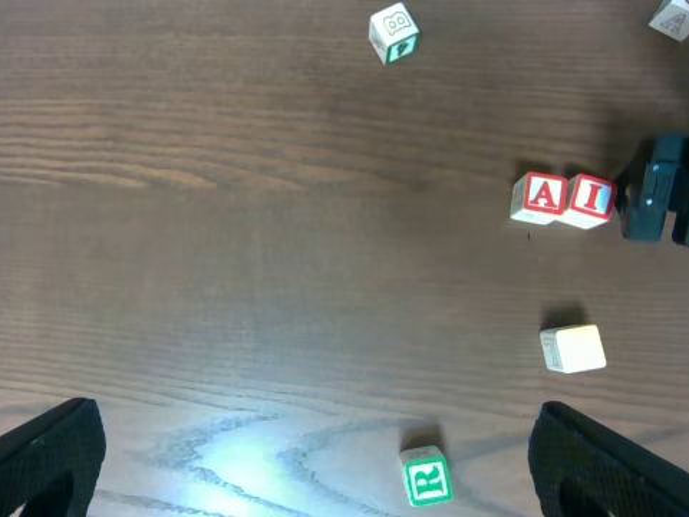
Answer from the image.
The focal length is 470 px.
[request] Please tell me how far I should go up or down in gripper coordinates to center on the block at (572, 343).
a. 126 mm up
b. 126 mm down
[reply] b
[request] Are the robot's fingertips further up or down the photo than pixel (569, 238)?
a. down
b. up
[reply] a
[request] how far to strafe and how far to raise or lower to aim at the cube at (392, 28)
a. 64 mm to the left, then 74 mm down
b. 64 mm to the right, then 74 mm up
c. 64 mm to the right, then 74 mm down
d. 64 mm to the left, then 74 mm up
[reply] b
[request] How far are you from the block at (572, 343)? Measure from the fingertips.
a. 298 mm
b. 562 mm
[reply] a
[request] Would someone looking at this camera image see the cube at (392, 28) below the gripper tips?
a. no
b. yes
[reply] a
